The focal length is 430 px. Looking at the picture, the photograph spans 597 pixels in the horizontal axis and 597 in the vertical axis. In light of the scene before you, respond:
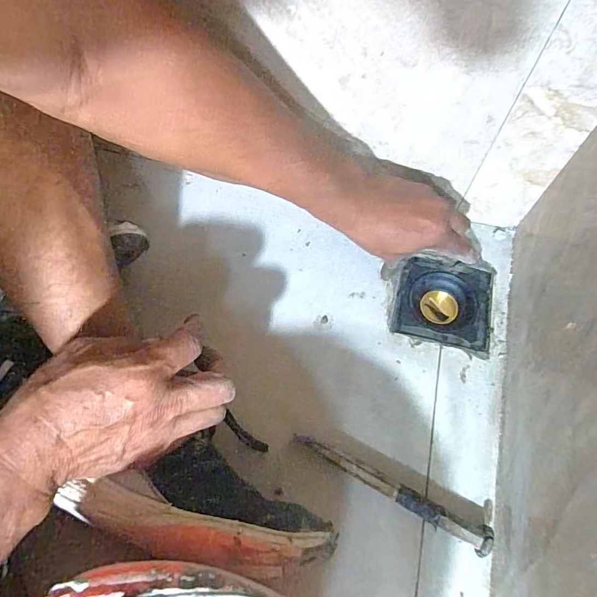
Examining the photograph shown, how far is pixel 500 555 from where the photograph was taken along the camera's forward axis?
0.354m

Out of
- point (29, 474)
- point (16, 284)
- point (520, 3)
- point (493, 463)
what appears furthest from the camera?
point (493, 463)

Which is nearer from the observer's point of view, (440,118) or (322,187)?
(322,187)

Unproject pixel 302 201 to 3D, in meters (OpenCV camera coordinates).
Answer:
(0.003, -0.084, 0.370)

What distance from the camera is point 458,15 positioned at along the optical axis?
31.6cm

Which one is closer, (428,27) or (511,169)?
(428,27)

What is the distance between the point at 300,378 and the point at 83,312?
20.7 centimetres

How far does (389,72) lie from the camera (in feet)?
1.212

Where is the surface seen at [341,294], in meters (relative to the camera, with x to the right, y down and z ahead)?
(0.048, -0.004, 0.471)

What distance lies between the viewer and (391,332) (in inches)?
17.81

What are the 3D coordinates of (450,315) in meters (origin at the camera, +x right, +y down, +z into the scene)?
(0.176, 0.020, 0.493)

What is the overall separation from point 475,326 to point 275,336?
0.215 metres

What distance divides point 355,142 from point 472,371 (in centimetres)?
26.2

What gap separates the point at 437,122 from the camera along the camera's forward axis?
1.325 feet

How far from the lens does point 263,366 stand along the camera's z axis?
434 mm

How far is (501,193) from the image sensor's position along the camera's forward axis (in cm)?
46.9

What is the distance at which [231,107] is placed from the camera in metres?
0.292

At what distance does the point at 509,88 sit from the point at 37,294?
41.9 centimetres

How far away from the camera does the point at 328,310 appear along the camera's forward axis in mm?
462

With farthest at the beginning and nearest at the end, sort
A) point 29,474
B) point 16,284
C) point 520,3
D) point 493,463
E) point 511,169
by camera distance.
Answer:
point 511,169 → point 493,463 → point 16,284 → point 520,3 → point 29,474

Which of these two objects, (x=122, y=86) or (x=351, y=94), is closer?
(x=122, y=86)

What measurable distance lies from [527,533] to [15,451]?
0.354 metres

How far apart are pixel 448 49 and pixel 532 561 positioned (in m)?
0.390
